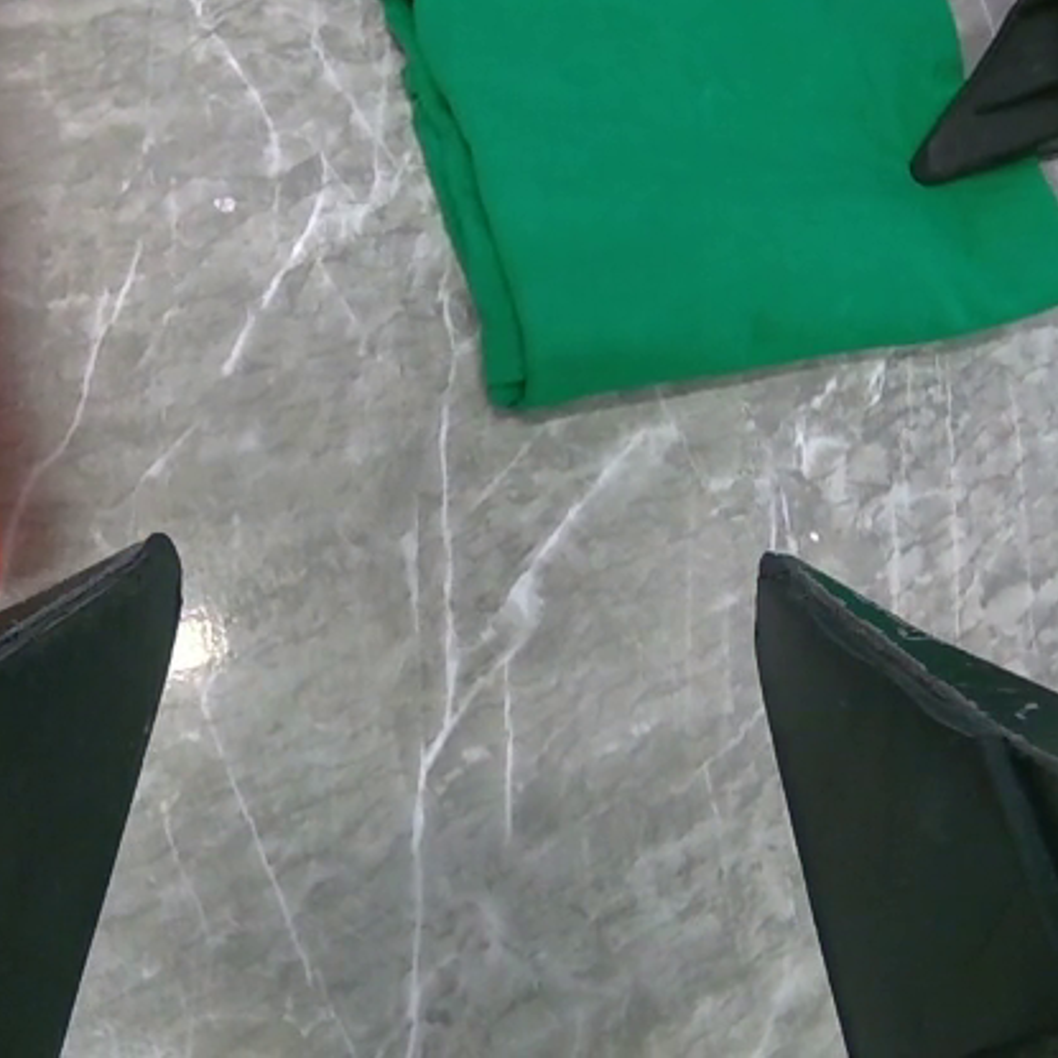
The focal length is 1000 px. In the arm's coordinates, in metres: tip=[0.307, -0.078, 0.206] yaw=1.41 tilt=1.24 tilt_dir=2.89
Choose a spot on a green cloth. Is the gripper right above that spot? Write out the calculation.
Green cloth: at (674, 115)
Going straight down, the gripper lands at: (338, 700)
Offset right in the image ~ 0.122 m
Offset up in the image ~ 0.242 m
Image right, in the arm's axes = (cos(yaw), sin(yaw)) = (cos(1.41), sin(1.41)) = (0.160, 0.987)
Image up, in the arm's axes = (-sin(yaw), cos(yaw)) = (-0.987, 0.160)
Move = offset right * image right + offset up * image up = 0.122 * (0.160, 0.987) + 0.242 * (-0.987, 0.160) = (-0.219, 0.159) m
New position = tip + move = (0.307, -0.078) + (-0.219, 0.159) = (0.088, 0.081) m
Length of the move = sqrt((-0.219)**2 + 0.159**2) = 0.271 m
Lined up (within 0.02 m)? 0.271 >= 0.02, so no
